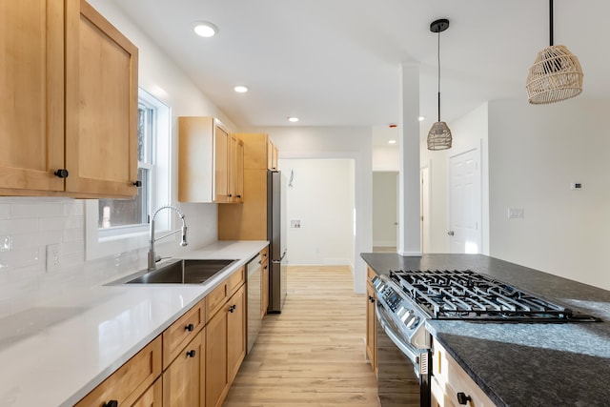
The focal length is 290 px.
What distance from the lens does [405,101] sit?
2.51 m

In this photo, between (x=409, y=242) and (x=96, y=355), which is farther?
(x=409, y=242)

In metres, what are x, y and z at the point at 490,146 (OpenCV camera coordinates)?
(2.20, -0.68, 3.41)

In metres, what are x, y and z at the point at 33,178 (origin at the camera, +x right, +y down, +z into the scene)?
(-0.81, -0.07, 0.86)

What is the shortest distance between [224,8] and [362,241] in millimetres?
3395

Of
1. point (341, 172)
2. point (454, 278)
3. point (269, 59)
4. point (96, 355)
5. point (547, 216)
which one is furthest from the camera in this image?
point (341, 172)

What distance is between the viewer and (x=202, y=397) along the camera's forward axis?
1.47 meters

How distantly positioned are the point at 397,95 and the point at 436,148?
1114 millimetres

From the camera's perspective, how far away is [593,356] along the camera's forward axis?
79 cm

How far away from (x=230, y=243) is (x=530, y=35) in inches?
129

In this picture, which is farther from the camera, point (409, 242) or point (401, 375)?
point (409, 242)

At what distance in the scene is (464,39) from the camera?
7.00 ft

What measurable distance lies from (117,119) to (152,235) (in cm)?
89

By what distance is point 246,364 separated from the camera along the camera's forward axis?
94.0 inches

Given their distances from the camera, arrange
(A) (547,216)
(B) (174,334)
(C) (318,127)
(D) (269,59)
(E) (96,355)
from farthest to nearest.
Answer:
(C) (318,127) > (A) (547,216) > (D) (269,59) > (B) (174,334) > (E) (96,355)

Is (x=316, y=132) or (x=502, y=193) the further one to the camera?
(x=316, y=132)

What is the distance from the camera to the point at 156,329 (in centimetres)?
103

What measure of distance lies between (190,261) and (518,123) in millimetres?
3913

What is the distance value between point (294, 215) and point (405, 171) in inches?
153

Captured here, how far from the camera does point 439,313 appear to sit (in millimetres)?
1086

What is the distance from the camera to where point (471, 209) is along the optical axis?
3.81m

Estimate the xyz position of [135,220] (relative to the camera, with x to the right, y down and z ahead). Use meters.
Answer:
(-1.25, 0.13, 2.12)

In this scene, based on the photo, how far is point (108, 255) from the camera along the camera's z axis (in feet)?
5.43
